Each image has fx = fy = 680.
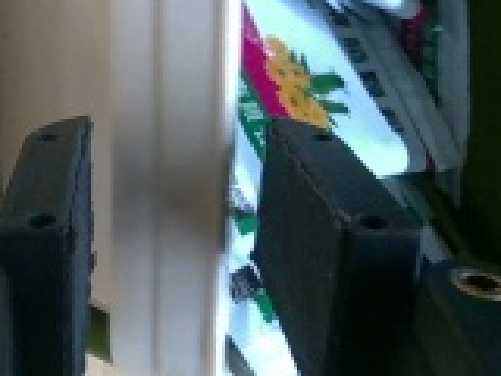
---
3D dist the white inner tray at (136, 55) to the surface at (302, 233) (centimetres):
3.3
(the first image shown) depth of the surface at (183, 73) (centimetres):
9.2
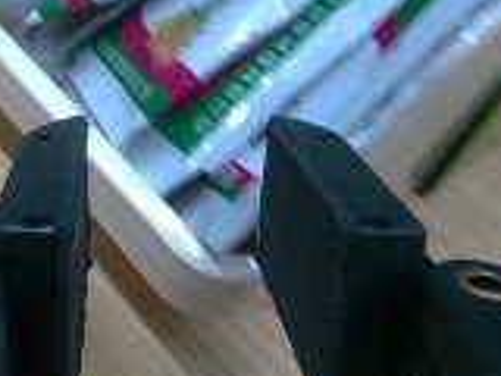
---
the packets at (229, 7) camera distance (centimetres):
15.1
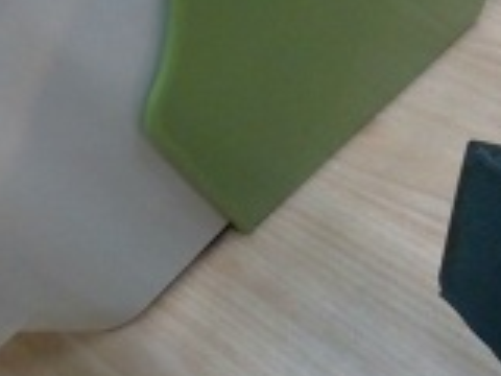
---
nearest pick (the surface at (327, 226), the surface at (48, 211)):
surface at (48, 211)
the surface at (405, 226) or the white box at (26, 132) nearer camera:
white box at (26, 132)
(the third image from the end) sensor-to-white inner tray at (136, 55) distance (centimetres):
9.3
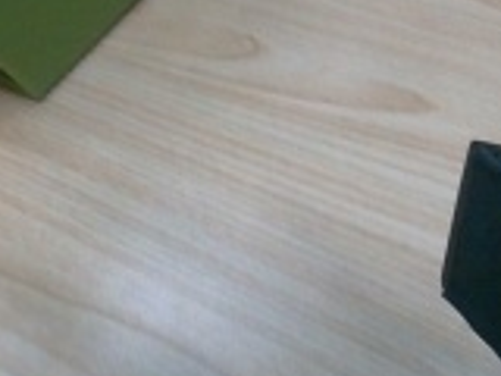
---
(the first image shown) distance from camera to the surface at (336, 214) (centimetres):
7.9
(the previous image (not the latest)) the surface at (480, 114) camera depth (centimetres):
21.6
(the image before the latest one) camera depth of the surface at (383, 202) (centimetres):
19.5
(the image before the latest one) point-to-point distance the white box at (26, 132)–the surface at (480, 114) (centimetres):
15.9
